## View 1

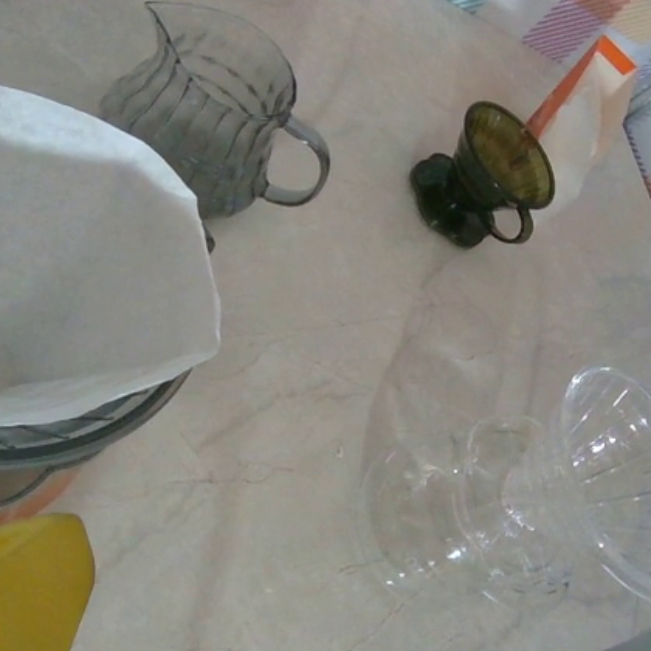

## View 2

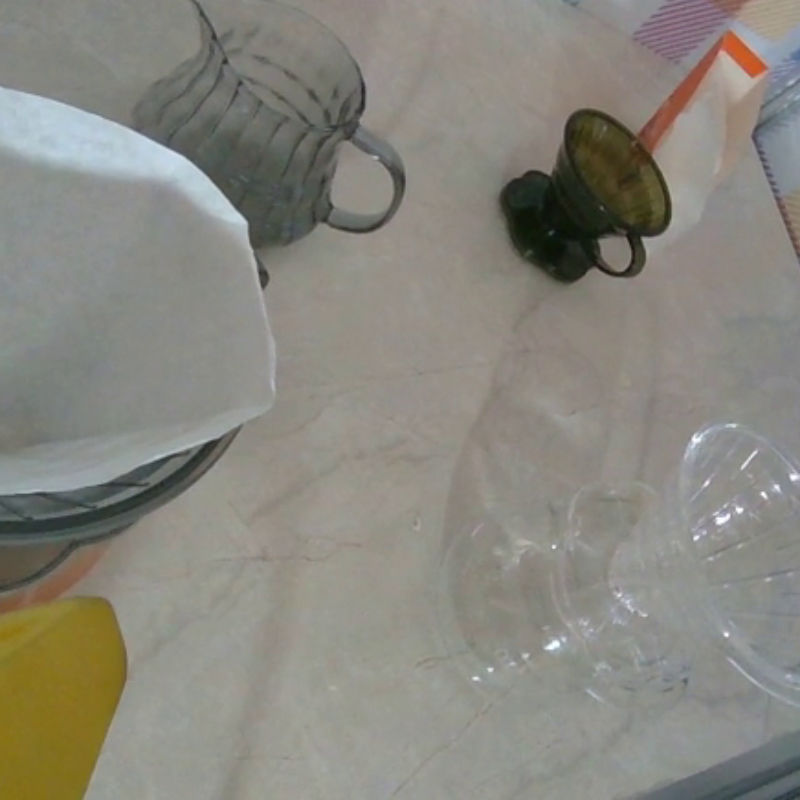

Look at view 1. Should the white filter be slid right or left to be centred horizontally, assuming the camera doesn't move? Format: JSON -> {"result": "right"}
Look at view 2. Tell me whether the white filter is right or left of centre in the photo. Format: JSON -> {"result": "left"}
